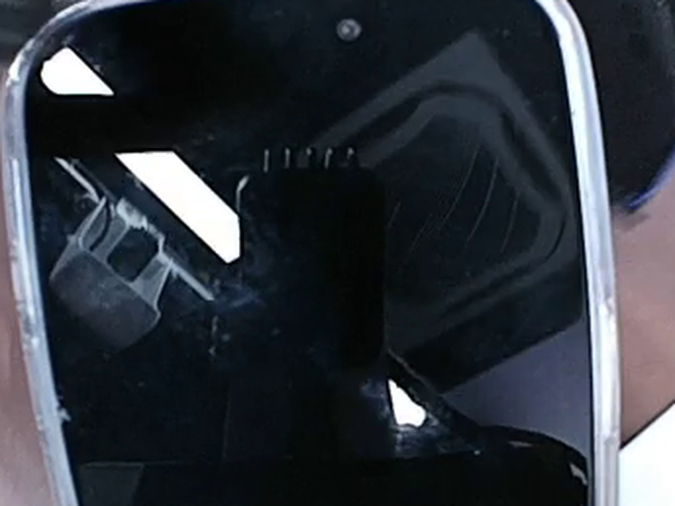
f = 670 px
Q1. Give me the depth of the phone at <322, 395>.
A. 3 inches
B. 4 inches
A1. A.

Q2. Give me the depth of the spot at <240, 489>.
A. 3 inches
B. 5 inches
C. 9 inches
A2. A.

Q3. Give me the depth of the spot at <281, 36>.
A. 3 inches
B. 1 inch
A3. A.

